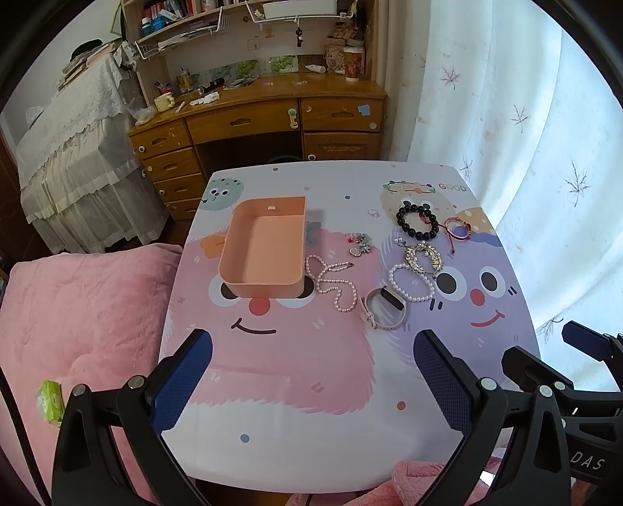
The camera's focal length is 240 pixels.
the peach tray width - 135 millimetres
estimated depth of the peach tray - 401 millimetres
